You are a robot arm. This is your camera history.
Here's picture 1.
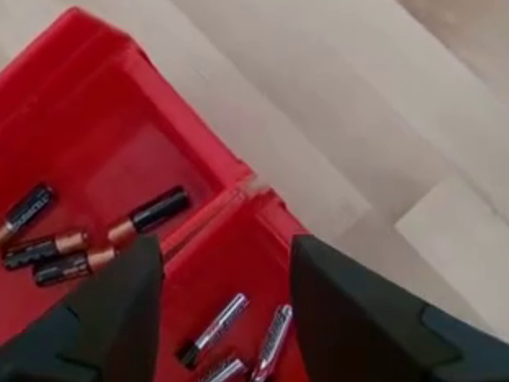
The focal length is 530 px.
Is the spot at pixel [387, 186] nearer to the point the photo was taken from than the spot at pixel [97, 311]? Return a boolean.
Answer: false
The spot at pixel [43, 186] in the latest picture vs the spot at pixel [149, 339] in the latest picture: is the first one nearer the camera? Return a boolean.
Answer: false
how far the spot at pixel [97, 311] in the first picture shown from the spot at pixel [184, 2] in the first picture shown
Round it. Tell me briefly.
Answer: roughly 28 centimetres
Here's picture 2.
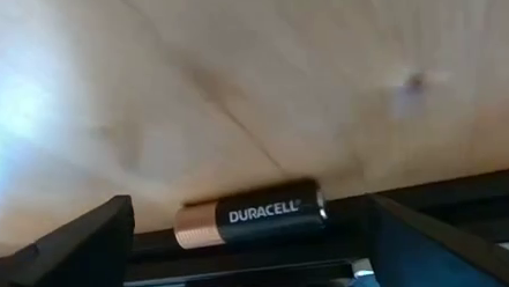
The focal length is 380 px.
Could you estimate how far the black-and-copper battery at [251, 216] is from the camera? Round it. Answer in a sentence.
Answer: That's 12 centimetres.
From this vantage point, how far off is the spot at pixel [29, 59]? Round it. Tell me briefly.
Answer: About 6 centimetres.
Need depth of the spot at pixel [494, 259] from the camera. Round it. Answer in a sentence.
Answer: It's 7 centimetres away.
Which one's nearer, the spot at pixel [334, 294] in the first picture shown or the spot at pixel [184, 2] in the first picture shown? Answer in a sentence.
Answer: The nearer one is the spot at pixel [334, 294] in the first picture shown.
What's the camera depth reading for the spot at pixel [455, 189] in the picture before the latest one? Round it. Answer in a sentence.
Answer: It's 31 centimetres away.
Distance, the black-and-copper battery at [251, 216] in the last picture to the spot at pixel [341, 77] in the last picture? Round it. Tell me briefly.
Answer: Best guess: 6 centimetres.
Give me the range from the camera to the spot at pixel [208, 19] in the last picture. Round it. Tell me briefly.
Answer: 6 centimetres from the camera.
